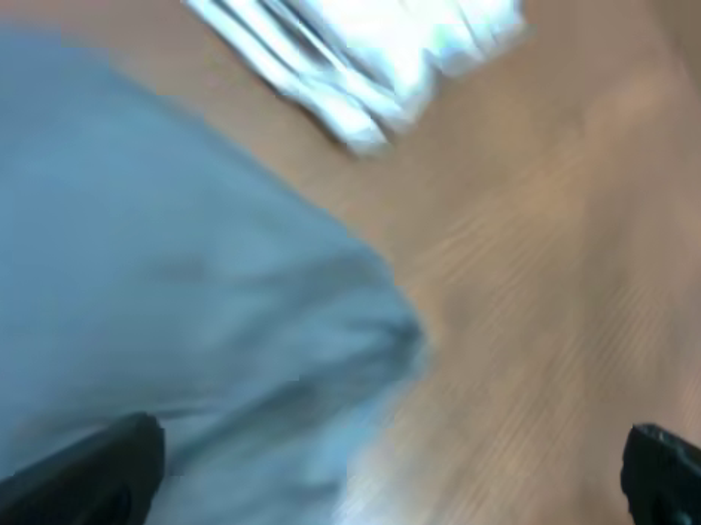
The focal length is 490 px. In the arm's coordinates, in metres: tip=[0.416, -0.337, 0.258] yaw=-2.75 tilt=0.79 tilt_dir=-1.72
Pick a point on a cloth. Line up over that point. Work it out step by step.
Cloth: at (142, 284)
Spot straight below the gripper: (216, 387)
Offset right in the picture ≈ -0.049 m
Offset up in the picture ≈ 0.065 m
Picture right, in the arm's axes = (cos(yaw), sin(yaw)) = (cos(-2.75), sin(-2.75)) = (-0.924, -0.382)
Picture up, in the arm's axes = (-sin(yaw), cos(yaw)) = (0.382, -0.924)
Move = offset right · picture right + offset up · picture up = -0.049 · (-0.924, -0.382) + 0.065 · (0.382, -0.924) = (0.070, -0.041) m
New position = tip + move = (0.416, -0.337) + (0.070, -0.041) = (0.486, -0.378) m
Length of the move = √(0.070² + (-0.041)²) = 0.081 m
Lined up already (within 0.02 m)? 0.081 ≥ 0.02, so no
